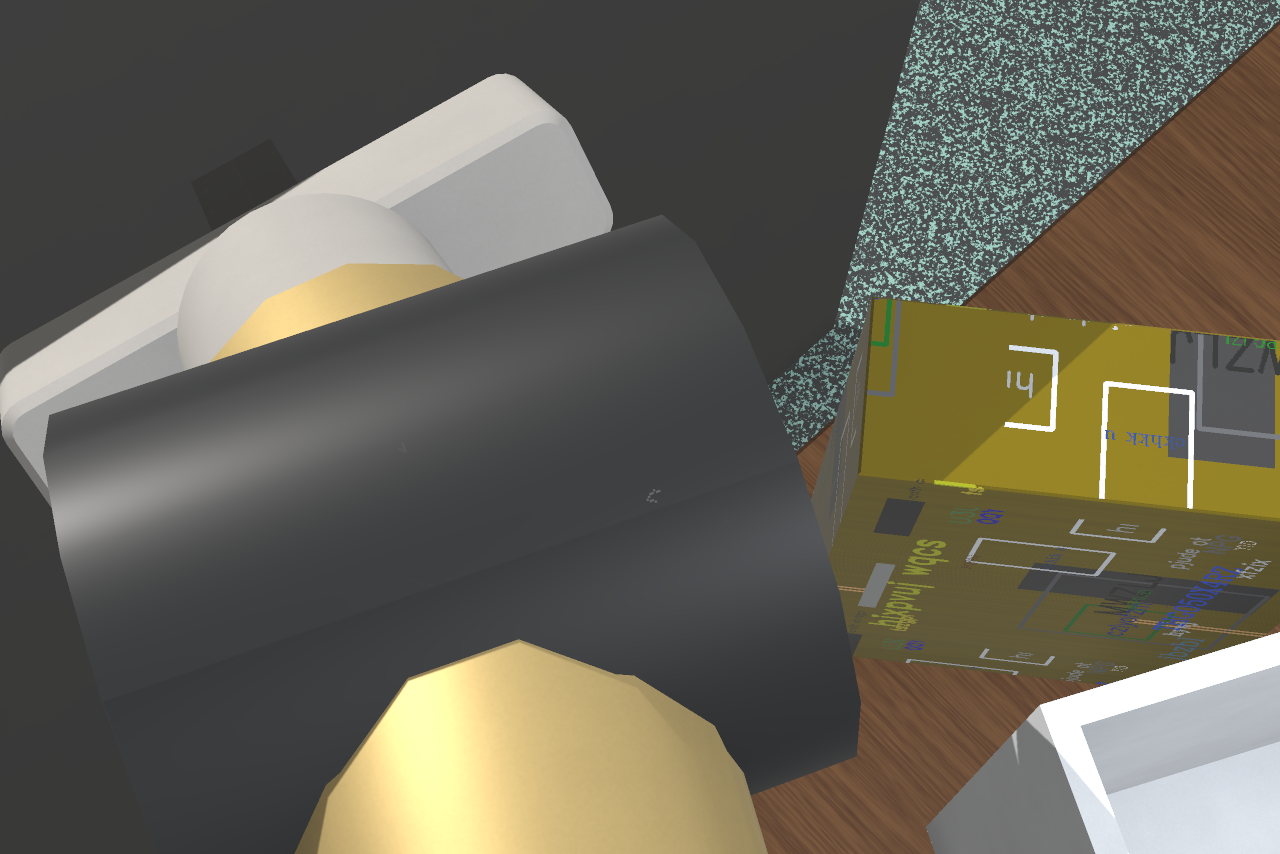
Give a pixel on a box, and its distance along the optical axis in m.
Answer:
(1052,492), 0.594 m

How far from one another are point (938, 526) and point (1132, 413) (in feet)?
0.23

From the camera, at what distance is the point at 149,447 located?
0.32 meters

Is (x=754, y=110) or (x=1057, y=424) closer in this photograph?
(x=1057, y=424)

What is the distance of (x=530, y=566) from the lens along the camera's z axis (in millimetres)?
312

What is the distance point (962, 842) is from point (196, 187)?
351 millimetres

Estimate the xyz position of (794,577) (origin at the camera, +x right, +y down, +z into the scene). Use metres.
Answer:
(0.024, 0.024, 0.319)

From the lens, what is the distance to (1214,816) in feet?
2.55

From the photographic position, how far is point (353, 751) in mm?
310

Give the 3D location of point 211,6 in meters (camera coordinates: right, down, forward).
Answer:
(-0.147, -0.144, 0.693)

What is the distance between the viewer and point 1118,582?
66.6 centimetres

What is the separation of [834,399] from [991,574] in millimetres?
1047

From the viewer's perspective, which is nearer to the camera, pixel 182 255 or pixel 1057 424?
pixel 182 255

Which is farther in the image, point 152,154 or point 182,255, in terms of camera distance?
point 152,154

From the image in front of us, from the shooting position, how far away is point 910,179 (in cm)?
178.9

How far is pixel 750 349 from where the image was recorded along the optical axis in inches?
12.72

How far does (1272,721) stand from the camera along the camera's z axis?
71.0 cm

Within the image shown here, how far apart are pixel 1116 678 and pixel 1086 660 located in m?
0.03
